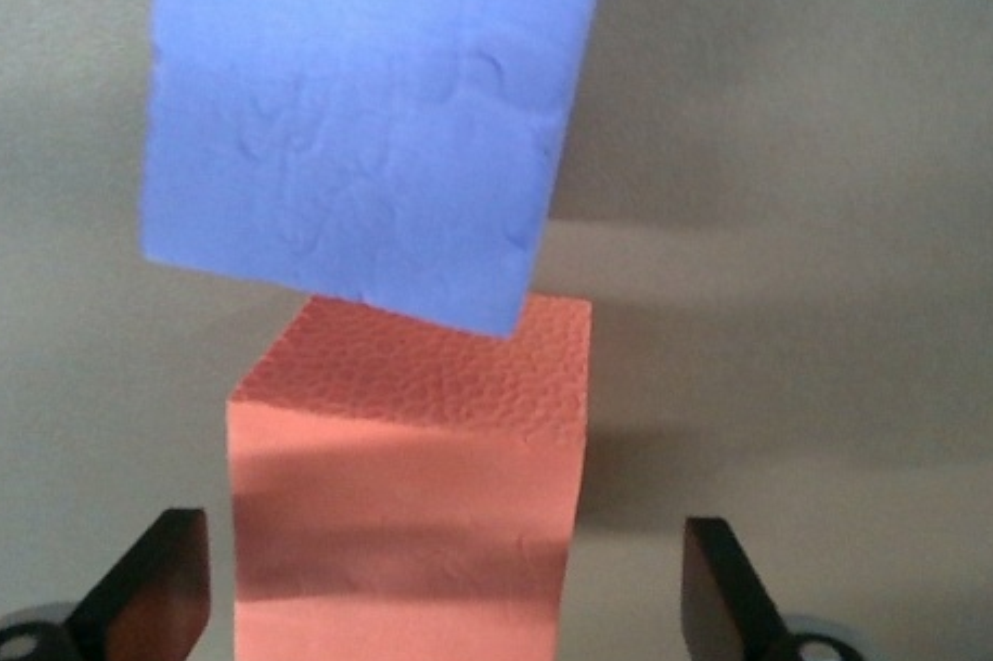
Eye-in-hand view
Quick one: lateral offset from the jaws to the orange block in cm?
Left: 0.4 centimetres.
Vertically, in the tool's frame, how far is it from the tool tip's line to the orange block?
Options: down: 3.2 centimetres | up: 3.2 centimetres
up: 3.2 centimetres
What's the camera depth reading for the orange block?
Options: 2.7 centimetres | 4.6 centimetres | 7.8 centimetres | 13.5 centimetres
13.5 centimetres
